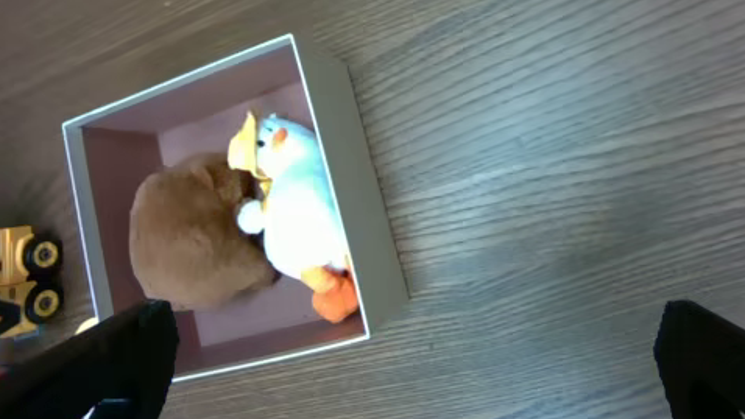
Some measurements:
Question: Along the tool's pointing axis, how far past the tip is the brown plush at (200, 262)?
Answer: 20.9 centimetres

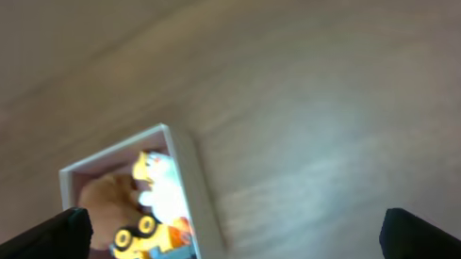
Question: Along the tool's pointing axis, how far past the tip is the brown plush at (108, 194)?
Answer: 29.3 centimetres

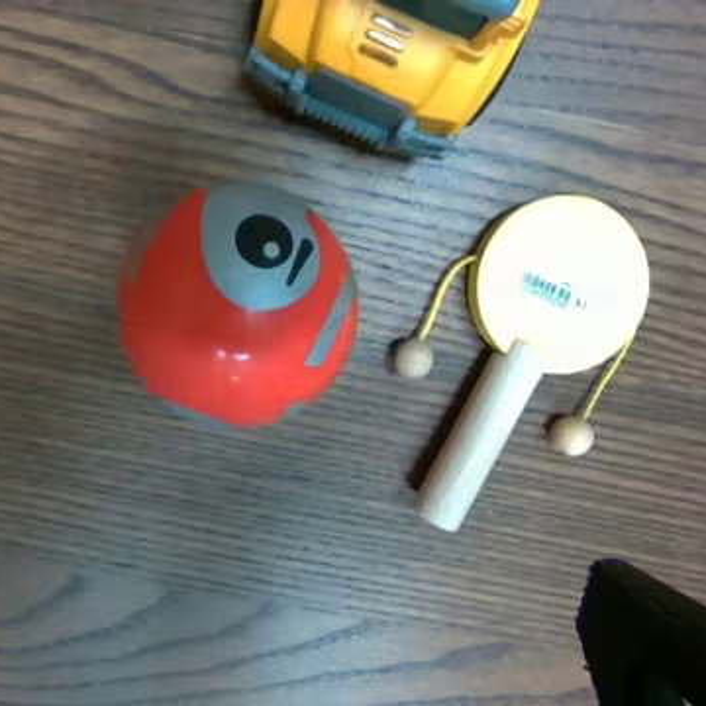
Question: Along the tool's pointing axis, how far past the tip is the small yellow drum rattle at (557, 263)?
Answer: 10.0 centimetres

